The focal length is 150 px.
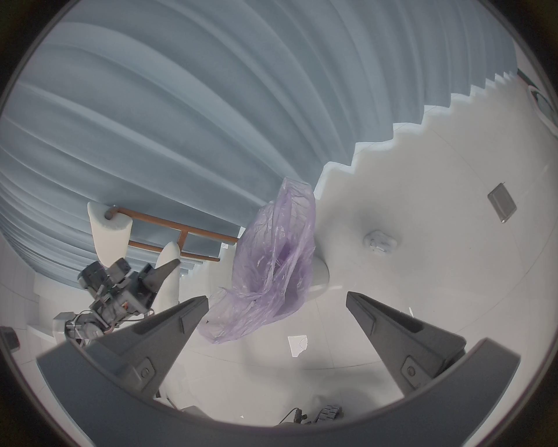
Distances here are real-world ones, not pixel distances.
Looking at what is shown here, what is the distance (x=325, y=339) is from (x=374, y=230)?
0.439m

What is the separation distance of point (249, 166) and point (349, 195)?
0.414m

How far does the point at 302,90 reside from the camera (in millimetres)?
358

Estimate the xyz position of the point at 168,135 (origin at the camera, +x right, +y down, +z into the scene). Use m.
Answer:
(-0.313, -0.252, 0.333)

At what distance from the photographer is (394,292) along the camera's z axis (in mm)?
381

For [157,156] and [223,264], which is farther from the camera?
[223,264]

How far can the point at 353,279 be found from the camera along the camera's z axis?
18.85 inches

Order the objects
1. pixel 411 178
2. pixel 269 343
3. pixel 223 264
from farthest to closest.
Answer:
pixel 223 264
pixel 269 343
pixel 411 178

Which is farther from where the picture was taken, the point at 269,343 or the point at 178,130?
the point at 269,343

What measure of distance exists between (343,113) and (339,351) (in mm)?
804

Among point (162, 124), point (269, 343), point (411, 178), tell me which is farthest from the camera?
point (269, 343)

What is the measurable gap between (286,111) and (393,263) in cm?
59.6

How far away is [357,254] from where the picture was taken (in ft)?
1.633

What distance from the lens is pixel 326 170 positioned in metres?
0.654

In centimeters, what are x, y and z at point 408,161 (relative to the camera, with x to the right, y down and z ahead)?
(49.7, -23.8, 44.2)

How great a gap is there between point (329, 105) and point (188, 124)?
43.2 cm

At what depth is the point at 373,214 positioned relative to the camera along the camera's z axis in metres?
0.496

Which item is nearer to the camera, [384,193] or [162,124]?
[162,124]

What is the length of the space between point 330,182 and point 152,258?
48.16 inches

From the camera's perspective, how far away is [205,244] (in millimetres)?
916

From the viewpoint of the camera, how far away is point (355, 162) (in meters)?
0.587

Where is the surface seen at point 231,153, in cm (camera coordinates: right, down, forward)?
(-16.4, -24.5, 48.3)

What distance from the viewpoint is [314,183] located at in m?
0.656
